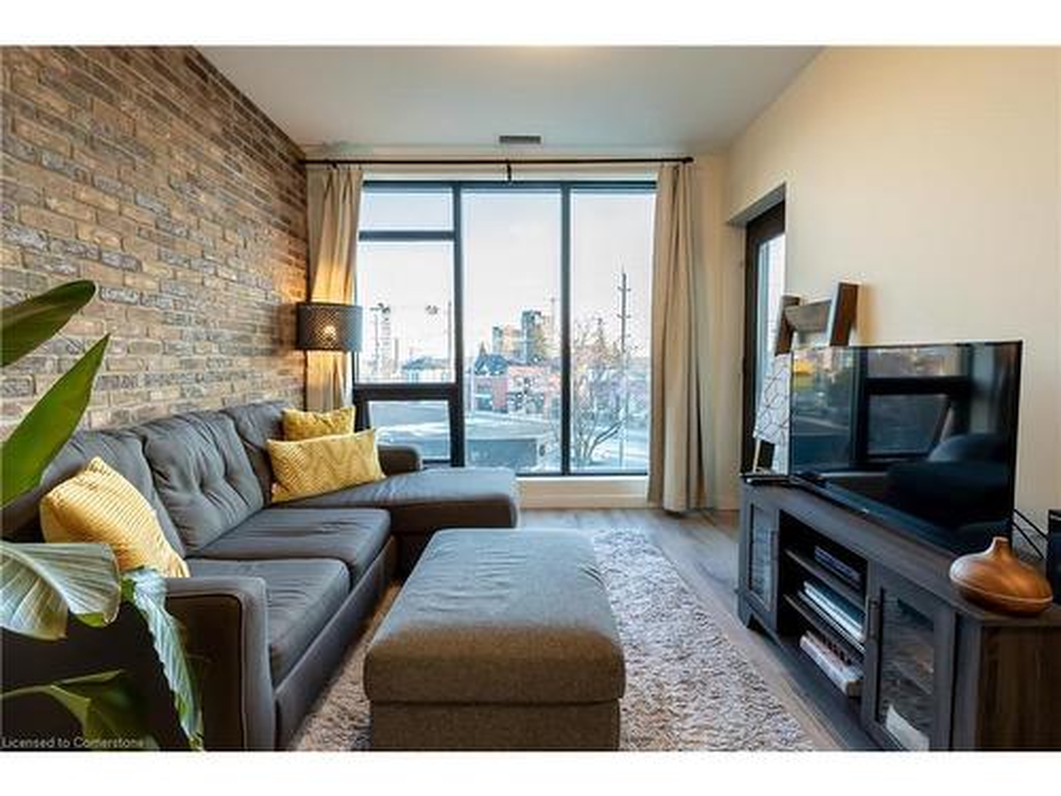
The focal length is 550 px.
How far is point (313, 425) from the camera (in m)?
3.136
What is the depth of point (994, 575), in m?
1.158
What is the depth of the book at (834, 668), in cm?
171.2
